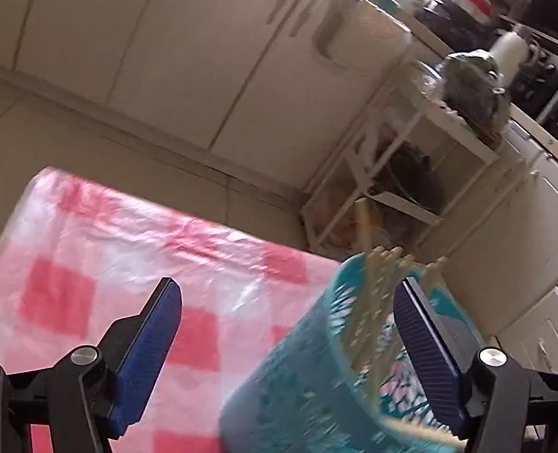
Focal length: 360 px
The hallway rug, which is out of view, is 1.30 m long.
In the actual world, the point at (509, 171) is how far from the basket at pixel (317, 396)? Roughly is fine. 107 cm
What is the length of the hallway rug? 1.30 m
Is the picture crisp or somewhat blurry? Somewhat blurry
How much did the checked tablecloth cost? The photo can't show what the tablecloth cost, so I can't tell.
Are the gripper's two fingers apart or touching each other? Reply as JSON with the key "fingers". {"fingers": "apart"}
Checking: how far is the basket at pixel (317, 396) from my camera right now? Roughly is fine. 15 cm
